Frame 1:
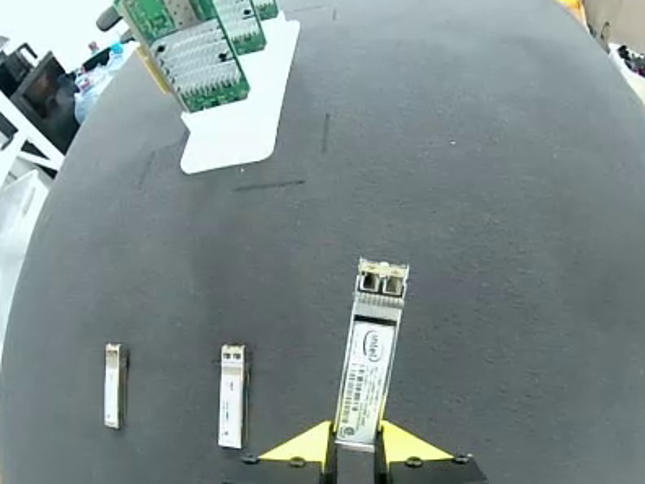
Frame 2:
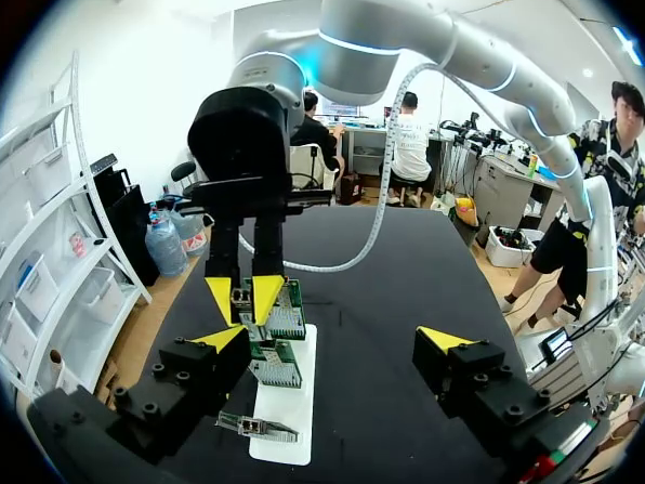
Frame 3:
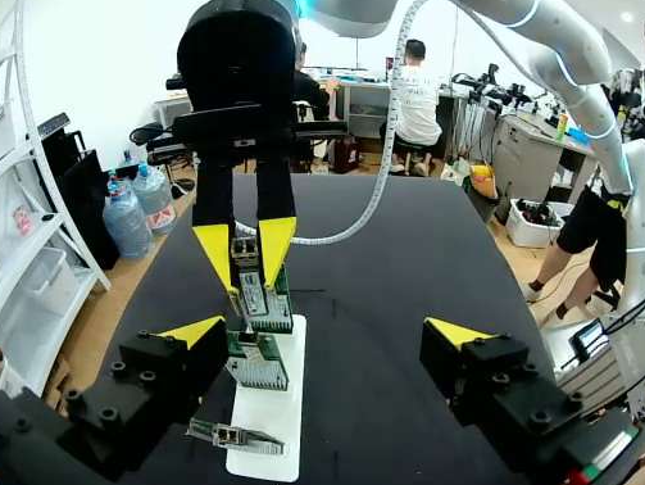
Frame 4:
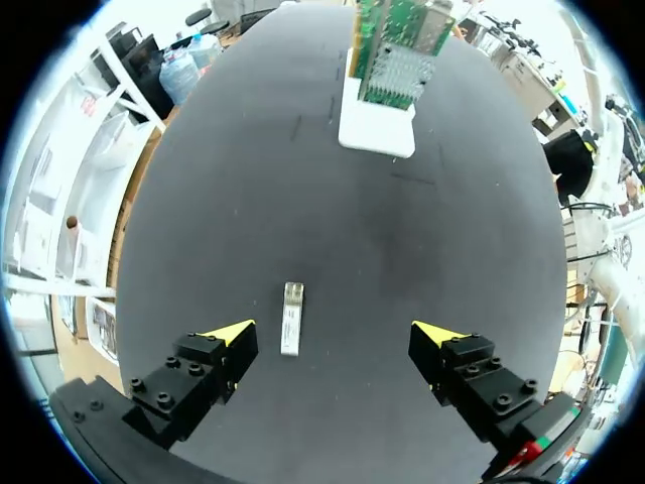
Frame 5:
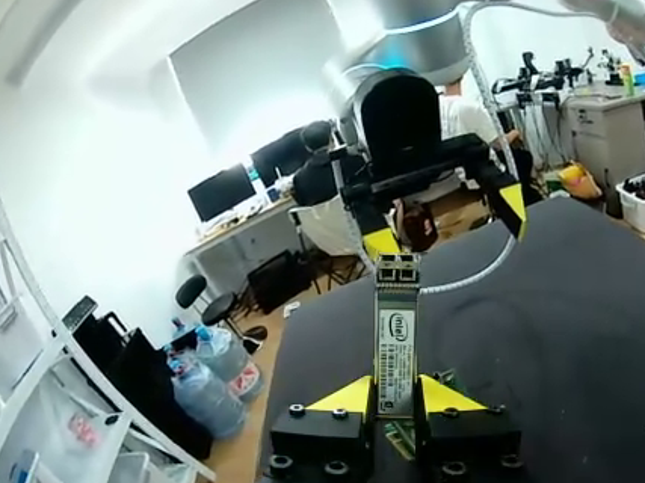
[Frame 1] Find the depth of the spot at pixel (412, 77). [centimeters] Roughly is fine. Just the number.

27

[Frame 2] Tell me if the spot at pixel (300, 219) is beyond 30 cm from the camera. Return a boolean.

True

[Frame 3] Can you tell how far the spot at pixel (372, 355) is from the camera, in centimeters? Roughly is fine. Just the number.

33

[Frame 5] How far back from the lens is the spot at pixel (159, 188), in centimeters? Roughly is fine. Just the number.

256

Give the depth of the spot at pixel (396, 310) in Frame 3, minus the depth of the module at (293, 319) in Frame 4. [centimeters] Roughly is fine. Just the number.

23

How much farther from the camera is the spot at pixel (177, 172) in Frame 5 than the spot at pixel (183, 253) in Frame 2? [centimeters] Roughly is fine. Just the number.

136

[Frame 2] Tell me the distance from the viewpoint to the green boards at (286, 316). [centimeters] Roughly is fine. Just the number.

28

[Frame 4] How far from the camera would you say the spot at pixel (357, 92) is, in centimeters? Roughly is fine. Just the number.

16

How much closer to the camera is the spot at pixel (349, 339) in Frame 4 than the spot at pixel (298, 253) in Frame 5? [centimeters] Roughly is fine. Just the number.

287

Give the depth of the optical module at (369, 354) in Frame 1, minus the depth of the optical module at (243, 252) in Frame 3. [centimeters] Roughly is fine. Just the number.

-5

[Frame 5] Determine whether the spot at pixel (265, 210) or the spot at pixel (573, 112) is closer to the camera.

spot at pixel (573, 112)

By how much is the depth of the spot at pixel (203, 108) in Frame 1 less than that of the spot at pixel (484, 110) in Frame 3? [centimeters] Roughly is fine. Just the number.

155

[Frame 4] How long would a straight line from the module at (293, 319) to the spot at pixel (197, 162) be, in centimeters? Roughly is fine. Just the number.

18

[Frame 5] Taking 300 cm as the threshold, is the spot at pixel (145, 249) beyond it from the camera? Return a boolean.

False

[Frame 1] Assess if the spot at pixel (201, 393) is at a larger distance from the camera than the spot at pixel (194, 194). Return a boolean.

False

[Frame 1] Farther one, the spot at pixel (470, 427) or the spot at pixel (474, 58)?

spot at pixel (474, 58)

